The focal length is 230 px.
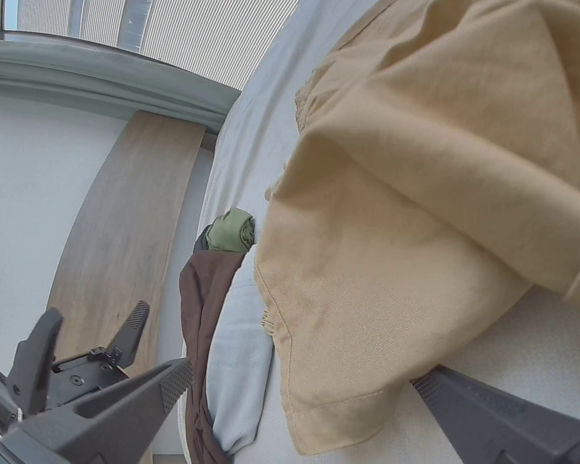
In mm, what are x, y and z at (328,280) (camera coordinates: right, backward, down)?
(19, -112, 24)

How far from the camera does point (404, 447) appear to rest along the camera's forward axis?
8.7cm

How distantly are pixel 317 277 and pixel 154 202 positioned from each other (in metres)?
0.95

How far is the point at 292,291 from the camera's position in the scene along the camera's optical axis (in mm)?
128

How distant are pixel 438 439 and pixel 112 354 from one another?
261 mm

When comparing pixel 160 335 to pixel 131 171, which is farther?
pixel 131 171

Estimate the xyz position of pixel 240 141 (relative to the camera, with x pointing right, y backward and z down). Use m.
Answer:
(-0.128, -0.587, -0.236)

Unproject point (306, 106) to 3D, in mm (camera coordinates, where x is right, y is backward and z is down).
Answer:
(15, -221, -126)

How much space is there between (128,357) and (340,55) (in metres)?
0.35

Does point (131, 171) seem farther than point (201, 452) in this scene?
Yes

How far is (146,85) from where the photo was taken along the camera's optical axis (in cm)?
88.2

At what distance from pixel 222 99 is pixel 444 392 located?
1257mm

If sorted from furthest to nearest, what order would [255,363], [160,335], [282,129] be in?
1. [160,335]
2. [282,129]
3. [255,363]

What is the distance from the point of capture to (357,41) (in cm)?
21.6

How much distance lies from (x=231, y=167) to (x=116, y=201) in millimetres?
574

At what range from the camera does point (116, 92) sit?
892mm

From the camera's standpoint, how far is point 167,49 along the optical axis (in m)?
0.84

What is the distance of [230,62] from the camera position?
0.94m

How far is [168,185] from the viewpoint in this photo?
92.3 cm

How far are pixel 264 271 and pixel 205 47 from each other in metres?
1.17

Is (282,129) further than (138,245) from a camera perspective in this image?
No

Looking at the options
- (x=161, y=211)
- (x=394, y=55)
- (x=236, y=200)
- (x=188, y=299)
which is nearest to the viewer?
(x=394, y=55)

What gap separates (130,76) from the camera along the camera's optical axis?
2.735 feet
